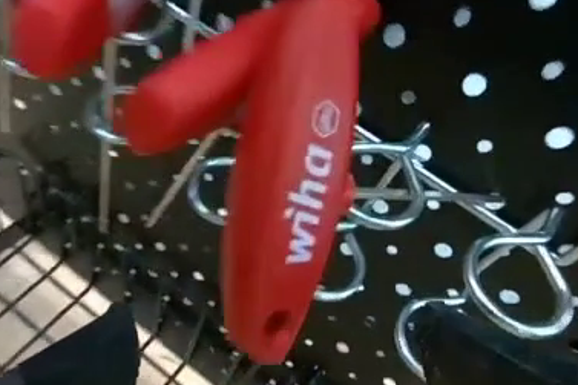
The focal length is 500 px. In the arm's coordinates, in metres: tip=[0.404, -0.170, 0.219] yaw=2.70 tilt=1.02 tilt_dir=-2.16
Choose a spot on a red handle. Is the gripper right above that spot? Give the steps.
Red handle: at (290, 187)
Spot straight below the gripper: (276, 329)
Offset right in the image ~ -0.004 m
Offset up in the image ~ 0.019 m
Image right, in the arm's axes = (cos(yaw), sin(yaw)) = (cos(2.70), sin(2.70)) = (-0.904, 0.427)
Image up, in the arm's axes = (-sin(yaw), cos(yaw)) = (-0.427, -0.904)
Move = offset right * image right + offset up * image up = -0.004 * (-0.904, 0.427) + 0.019 * (-0.427, -0.904) = (-0.004, -0.019) m
Goal = tip + move = (0.404, -0.170) + (-0.004, -0.019) = (0.400, -0.189) m
Distance to move = sqrt((-0.004)**2 + (-0.019)**2) = 0.019 m
Lined up (within 0.02 m)? 0.019 < 0.02, so yes
